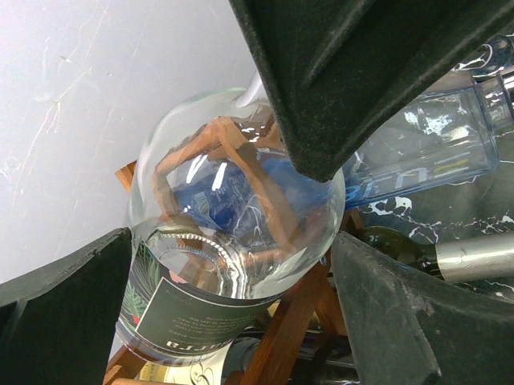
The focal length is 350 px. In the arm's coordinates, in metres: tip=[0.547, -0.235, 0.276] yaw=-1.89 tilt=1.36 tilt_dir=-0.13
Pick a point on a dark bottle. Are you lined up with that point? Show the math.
Dark bottle: at (497, 253)
Where the gripper would land if lowered straight down: (231, 237)
Offset right in the picture ≈ 0.081 m
Offset up in the picture ≈ 0.011 m, after correcting for the viewing angle (in raw pixels, the point is below the landing spot)
Picture right, in the arm's axes = (cos(yaw), sin(yaw)) = (cos(-1.89), sin(-1.89)) = (-0.314, -0.949)
Picture up, in the arm's axes = (-sin(yaw), cos(yaw)) = (0.949, -0.314)
Move = offset right * picture right + offset up * picture up = 0.081 * (-0.314, -0.949) + 0.011 * (0.949, -0.314) = (-0.015, -0.080) m
New position = tip + move = (0.547, -0.235) + (-0.015, -0.080) = (0.532, -0.315) m
Distance to move = sqrt((-0.015)^2 + (-0.080)^2) = 0.081 m
Lined up (within 0.02 m)? 0.081 >= 0.02, so no
